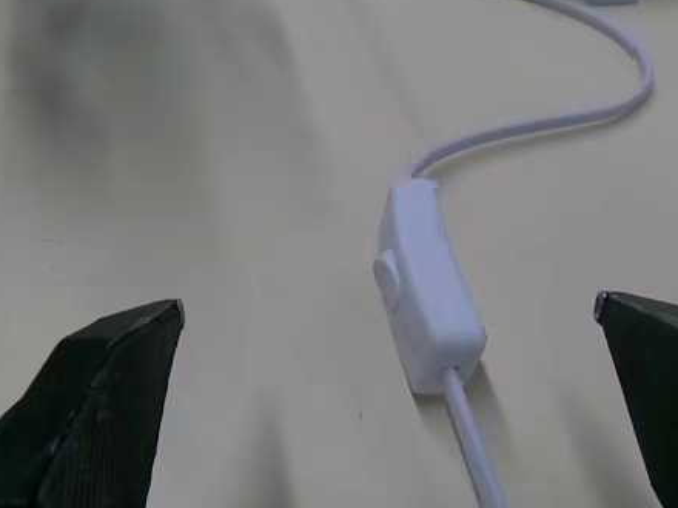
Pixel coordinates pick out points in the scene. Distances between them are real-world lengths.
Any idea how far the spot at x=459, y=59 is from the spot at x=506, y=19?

0.037 metres.

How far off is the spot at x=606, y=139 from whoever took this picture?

0.220 metres.

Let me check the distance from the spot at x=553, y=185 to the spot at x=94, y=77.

0.179 metres.

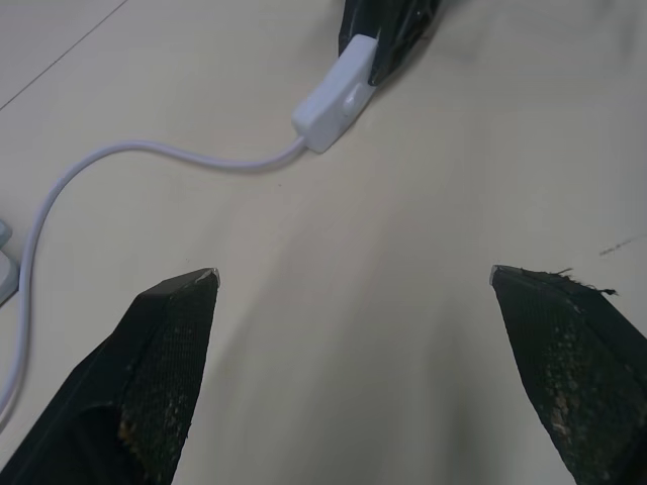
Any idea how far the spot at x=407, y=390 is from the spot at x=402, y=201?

0.082 metres.

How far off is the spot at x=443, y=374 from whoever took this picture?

0.140 metres.

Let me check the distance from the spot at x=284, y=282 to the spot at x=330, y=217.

0.036 metres.

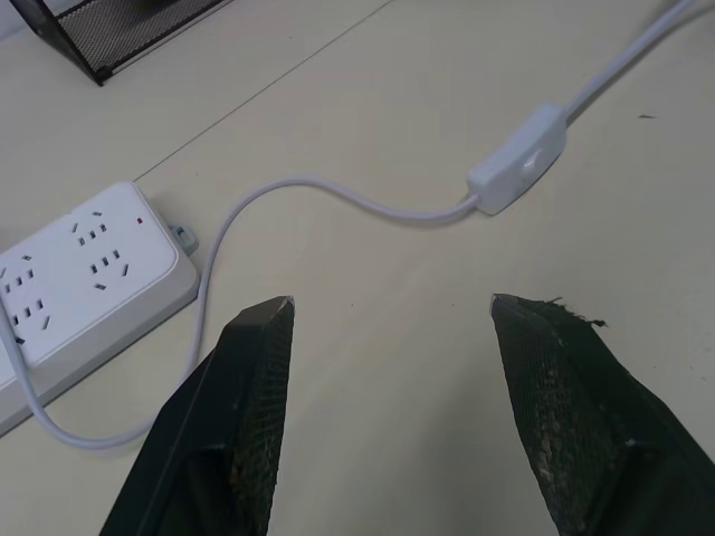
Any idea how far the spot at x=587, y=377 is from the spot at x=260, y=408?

0.050 metres.

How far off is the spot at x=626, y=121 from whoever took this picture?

0.224 metres.

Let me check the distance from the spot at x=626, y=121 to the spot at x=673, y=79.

0.039 metres.

